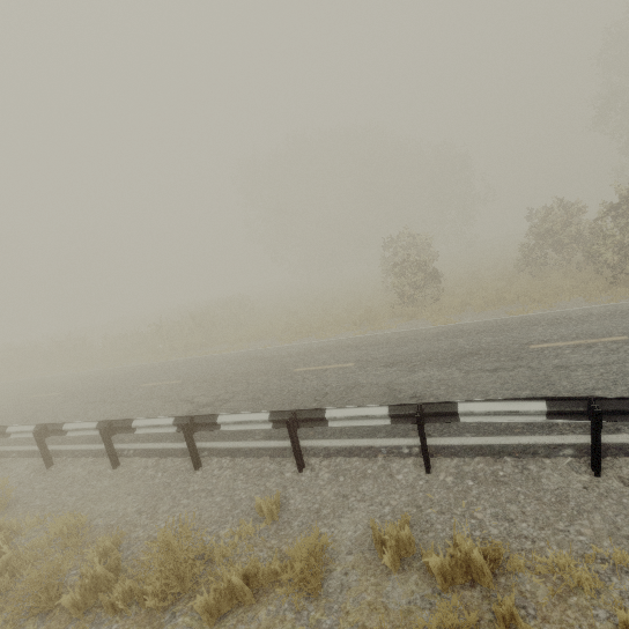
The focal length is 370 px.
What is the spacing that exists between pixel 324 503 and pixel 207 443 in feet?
10.5

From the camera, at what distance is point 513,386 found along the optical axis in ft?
20.7

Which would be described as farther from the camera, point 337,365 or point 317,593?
point 337,365

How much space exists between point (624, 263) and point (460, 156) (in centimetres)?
2873

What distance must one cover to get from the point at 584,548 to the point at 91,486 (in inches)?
298

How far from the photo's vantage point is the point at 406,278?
16.4m

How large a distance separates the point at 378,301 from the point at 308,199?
108 feet

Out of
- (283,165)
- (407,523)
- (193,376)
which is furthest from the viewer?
(283,165)

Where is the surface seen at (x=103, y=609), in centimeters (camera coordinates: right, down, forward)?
(-226, 318, 397)

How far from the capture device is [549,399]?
4.37 m

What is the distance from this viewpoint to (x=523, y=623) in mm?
2651

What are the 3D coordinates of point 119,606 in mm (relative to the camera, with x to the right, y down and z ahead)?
(-1952, 2939, 3707)

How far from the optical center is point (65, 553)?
495 cm

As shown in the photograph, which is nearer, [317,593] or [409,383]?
[317,593]

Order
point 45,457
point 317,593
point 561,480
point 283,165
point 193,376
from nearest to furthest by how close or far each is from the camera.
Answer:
point 317,593, point 561,480, point 45,457, point 193,376, point 283,165

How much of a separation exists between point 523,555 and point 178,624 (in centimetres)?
340

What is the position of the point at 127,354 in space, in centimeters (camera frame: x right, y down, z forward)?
(-1039, 225, 2113)

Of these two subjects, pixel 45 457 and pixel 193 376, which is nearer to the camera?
pixel 45 457

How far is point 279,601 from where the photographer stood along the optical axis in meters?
3.52
